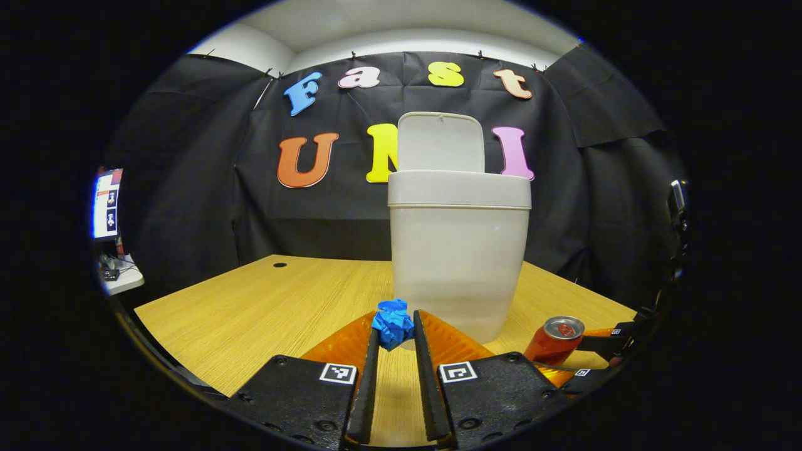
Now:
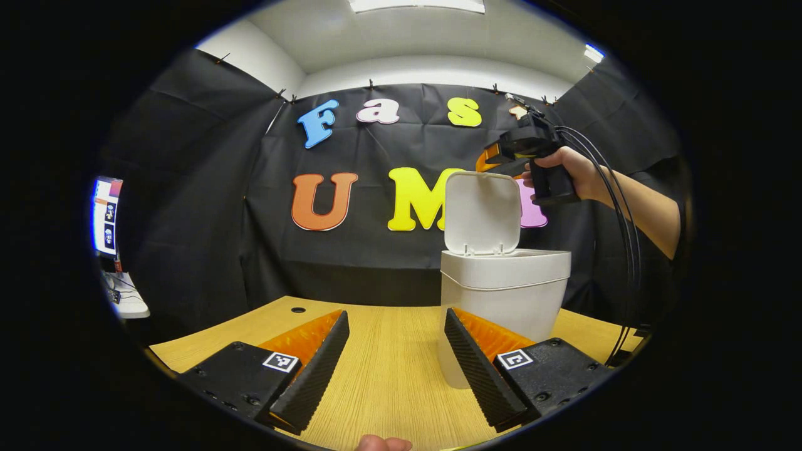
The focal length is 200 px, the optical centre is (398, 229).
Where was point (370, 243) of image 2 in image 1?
[350, 196]
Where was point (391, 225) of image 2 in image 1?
[369, 178]
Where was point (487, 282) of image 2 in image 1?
[407, 194]
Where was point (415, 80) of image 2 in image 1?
[397, 49]
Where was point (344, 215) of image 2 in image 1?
[325, 170]
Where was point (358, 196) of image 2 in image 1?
[339, 153]
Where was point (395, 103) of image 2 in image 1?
[376, 69]
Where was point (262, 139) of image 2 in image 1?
[250, 113]
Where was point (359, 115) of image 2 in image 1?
[341, 82]
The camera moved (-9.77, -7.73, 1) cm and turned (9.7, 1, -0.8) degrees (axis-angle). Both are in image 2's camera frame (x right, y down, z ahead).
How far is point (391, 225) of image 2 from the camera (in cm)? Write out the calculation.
In image 1: (369, 178)
Lens distortion: too large to triangulate
Depth ≈ 76.6 cm
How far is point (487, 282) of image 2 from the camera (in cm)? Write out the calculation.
In image 1: (407, 194)
Lens distortion: too large to triangulate
Depth ≈ 21.1 cm
